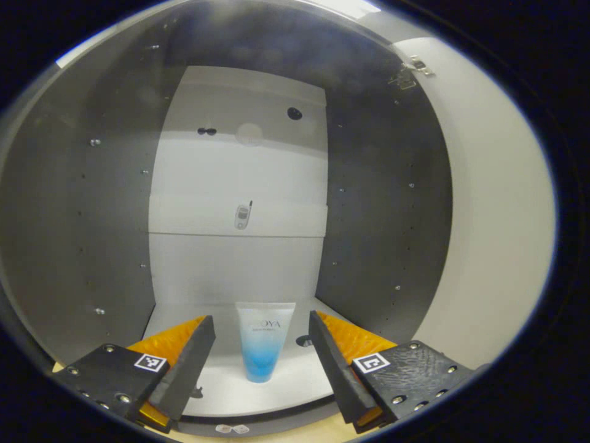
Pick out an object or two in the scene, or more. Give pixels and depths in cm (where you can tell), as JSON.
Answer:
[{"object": "tube", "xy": [263, 341], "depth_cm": 14.9}, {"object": "open cabinet", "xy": [72, 234]}, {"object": "white shelf", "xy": [275, 394]}, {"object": "cabinet door", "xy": [490, 221]}]

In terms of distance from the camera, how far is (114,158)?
0.13m

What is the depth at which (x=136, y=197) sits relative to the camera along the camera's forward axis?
21.7cm

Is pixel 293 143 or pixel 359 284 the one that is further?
pixel 293 143

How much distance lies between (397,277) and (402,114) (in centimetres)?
29.0

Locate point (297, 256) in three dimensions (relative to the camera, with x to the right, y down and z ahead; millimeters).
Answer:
(6, 89, 429)

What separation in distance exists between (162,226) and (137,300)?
0.16 metres

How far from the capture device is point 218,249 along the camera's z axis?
349 millimetres

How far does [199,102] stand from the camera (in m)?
0.31

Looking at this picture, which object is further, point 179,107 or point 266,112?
point 266,112

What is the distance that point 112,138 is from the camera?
0.370 feet

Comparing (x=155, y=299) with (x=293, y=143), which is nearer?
(x=155, y=299)

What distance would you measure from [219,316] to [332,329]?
27.6 centimetres

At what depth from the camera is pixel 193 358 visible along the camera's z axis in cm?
7.8

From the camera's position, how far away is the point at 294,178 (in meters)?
0.41

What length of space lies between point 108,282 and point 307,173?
42.3cm

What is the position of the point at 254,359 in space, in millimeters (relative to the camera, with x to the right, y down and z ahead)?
(-33, 159, 151)

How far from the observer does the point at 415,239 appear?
24.1 cm
